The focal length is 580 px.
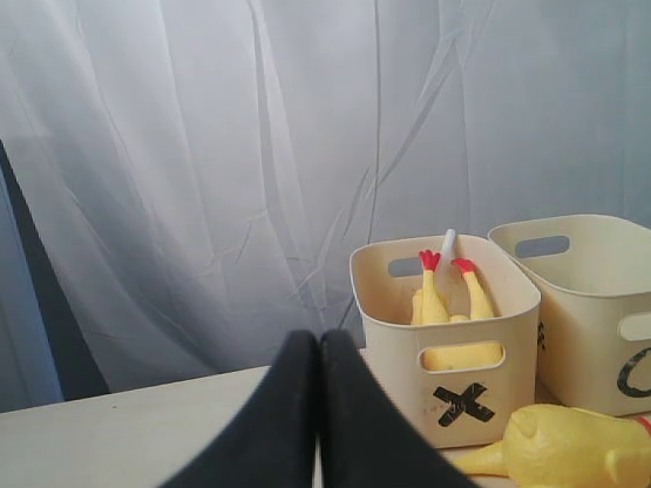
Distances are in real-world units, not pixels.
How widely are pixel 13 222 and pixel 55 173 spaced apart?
0.370 feet

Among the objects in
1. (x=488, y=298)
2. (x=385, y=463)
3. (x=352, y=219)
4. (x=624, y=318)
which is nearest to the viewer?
(x=385, y=463)

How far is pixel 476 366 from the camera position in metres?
0.549

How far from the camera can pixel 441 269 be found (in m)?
0.741

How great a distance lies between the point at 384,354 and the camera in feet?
1.842

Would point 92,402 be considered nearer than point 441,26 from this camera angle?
Yes

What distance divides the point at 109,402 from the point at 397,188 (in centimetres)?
49.6

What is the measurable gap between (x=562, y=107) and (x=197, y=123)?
21.41 inches

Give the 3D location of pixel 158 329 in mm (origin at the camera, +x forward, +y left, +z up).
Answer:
(1004, 288, -146)

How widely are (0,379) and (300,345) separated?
1050mm

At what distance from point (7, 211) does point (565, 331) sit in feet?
2.640

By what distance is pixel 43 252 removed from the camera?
923 millimetres

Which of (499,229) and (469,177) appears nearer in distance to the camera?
(499,229)

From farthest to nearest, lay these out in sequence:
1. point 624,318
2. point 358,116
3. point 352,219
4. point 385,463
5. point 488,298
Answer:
point 352,219
point 358,116
point 488,298
point 624,318
point 385,463

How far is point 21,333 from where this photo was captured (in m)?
0.969

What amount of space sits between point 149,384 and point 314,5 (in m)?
0.700

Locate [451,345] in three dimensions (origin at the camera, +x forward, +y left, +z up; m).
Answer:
(0.536, -0.114, -0.092)

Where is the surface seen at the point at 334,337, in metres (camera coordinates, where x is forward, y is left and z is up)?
(0.112, -0.002, -0.018)

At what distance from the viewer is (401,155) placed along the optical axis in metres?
0.863

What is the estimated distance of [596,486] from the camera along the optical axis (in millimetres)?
484

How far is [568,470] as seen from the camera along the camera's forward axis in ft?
1.575

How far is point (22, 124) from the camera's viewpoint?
837 millimetres

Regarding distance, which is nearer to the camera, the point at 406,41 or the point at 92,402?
the point at 92,402
